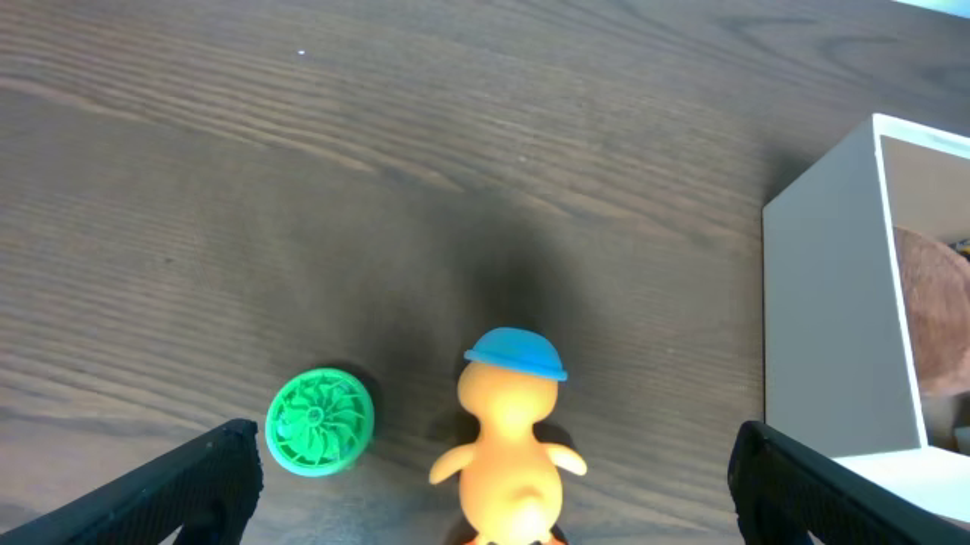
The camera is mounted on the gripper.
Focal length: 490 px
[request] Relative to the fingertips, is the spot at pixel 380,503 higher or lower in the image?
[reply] Lower
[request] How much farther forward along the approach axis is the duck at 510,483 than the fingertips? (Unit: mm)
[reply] Approximately 86 mm
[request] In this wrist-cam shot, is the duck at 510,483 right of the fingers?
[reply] Yes
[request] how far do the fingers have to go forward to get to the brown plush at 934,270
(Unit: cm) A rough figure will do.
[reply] Approximately 15 cm
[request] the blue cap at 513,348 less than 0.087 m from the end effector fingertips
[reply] No
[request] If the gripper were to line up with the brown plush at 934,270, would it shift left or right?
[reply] Right
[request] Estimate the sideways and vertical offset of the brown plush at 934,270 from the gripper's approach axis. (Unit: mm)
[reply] Right 229 mm and down 36 mm
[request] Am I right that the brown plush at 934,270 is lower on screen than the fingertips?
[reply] No
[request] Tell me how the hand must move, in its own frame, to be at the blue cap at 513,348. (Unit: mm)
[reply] Right 13 mm, down 71 mm and forward 135 mm
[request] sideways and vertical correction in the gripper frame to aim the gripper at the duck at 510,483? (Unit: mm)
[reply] Right 10 mm and down 110 mm
